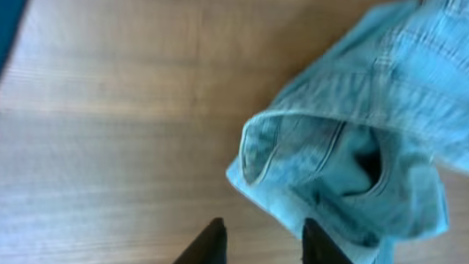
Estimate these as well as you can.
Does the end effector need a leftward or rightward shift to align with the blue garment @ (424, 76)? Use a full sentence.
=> To line up with the blue garment @ (424, 76), the gripper must shift right.
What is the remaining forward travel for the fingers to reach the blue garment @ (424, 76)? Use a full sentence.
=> The approach depth from the fingertips to the blue garment @ (424, 76) is about 182 mm.
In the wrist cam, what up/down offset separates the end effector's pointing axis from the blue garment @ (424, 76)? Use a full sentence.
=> From the hand camera's perspective, the blue garment @ (424, 76) is offset from the gripper centerline by 2 mm up.
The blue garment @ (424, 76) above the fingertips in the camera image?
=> Yes.
